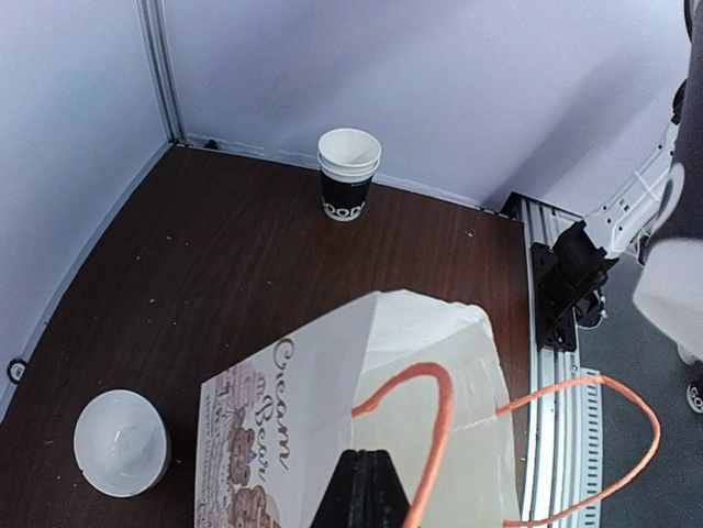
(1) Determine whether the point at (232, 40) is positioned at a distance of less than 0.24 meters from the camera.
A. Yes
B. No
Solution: B
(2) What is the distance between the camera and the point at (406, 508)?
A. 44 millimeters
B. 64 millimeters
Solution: B
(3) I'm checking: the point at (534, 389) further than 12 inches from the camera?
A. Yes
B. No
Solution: A
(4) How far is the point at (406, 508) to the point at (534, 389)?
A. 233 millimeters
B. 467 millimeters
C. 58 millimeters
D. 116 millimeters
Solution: B
